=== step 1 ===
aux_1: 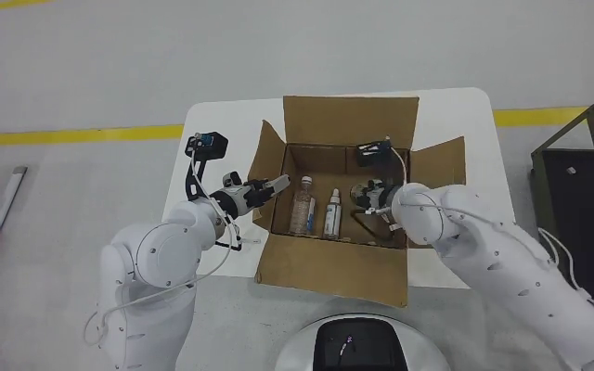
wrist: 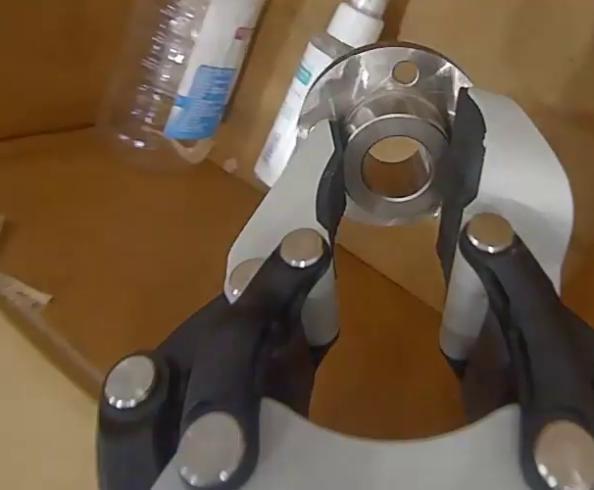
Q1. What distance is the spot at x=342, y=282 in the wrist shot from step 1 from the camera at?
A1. Looks like 27.9 cm.

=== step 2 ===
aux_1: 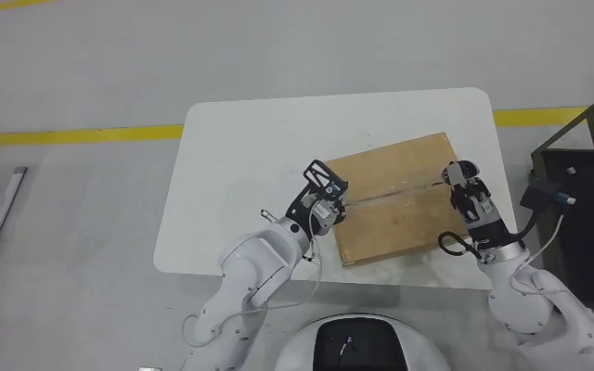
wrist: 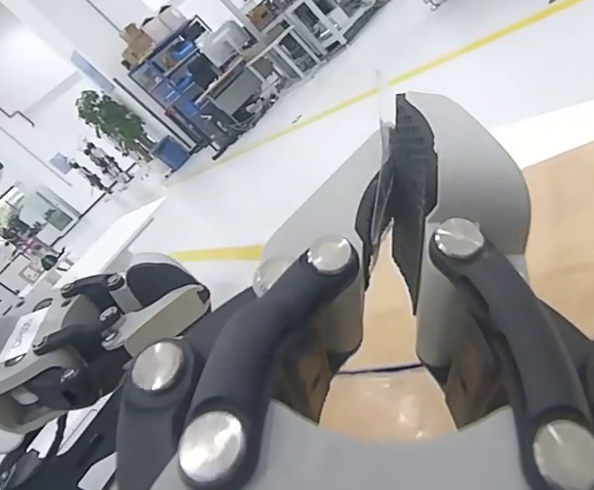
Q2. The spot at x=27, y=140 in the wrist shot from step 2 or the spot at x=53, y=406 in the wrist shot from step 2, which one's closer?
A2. Should be the spot at x=53, y=406 in the wrist shot from step 2.

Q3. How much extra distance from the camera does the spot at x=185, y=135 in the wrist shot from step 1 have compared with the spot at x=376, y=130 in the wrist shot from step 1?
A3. The spot at x=185, y=135 in the wrist shot from step 1 is 16.7 cm farther back.

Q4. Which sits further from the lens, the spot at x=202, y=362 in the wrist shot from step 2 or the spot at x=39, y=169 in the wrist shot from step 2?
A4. The farther one is the spot at x=39, y=169 in the wrist shot from step 2.

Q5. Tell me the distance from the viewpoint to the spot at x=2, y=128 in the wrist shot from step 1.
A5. Depth: 26.6 cm.

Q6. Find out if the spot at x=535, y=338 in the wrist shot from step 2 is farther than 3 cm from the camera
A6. yep

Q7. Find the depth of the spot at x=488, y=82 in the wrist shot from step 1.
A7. The depth is 22.6 cm.

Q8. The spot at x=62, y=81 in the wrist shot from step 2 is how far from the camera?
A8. About 669.3 cm from the camera.

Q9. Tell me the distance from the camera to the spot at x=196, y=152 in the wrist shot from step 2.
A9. About 634.1 cm.

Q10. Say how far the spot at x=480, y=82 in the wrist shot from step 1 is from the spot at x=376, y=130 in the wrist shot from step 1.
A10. Estimated: 14.4 cm.

